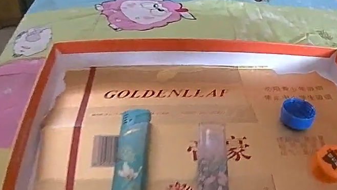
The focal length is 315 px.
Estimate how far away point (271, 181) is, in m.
0.229
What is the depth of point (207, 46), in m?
0.304
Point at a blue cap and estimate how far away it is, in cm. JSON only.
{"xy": [297, 113], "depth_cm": 26.6}
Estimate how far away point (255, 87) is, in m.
0.304
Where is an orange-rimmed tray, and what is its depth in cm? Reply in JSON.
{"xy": [20, 146], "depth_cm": 19.8}
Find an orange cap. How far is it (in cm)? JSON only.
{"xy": [332, 161], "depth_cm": 23.2}
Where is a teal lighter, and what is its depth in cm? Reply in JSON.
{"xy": [131, 159], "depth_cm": 21.4}
